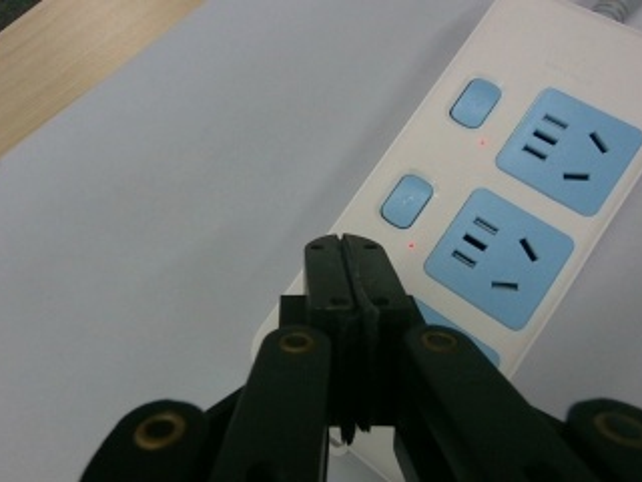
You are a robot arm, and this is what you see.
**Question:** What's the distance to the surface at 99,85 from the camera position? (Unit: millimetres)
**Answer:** 212 millimeters

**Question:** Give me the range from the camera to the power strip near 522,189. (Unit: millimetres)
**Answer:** 141 millimeters

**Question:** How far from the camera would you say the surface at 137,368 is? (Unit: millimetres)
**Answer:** 173 millimeters

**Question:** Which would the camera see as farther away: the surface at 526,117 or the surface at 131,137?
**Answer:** the surface at 131,137

